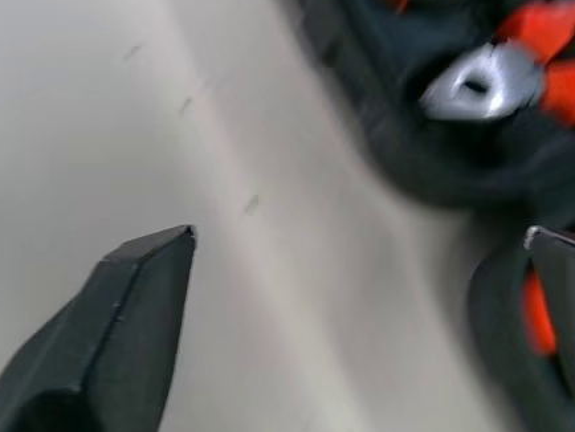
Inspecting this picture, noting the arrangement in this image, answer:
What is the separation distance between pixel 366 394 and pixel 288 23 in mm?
112

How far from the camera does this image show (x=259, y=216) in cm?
14.1

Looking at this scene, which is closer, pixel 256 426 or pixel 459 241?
pixel 256 426

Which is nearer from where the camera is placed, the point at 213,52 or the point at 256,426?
the point at 256,426

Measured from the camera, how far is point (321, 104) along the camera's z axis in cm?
15.7

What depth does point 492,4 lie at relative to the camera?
0.514 ft

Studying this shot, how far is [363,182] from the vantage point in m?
0.152

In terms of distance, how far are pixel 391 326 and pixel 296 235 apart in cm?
3.6

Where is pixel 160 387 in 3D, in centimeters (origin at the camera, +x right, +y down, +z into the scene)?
(-2.0, 2.7, 8.3)

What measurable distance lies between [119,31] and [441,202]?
102mm

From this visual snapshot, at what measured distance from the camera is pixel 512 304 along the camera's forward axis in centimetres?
12.7

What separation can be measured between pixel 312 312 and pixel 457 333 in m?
0.043

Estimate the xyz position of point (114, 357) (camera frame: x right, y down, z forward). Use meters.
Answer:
(-0.021, 0.018, 0.066)

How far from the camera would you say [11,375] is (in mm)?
64

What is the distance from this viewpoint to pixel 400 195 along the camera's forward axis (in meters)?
0.154

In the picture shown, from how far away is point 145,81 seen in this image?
14.5 centimetres

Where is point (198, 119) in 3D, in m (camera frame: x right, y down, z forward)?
(-0.024, -0.026, 0.145)

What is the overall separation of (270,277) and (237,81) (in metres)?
0.058

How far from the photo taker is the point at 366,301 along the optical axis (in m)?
0.141

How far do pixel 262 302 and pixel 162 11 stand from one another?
3.50 inches
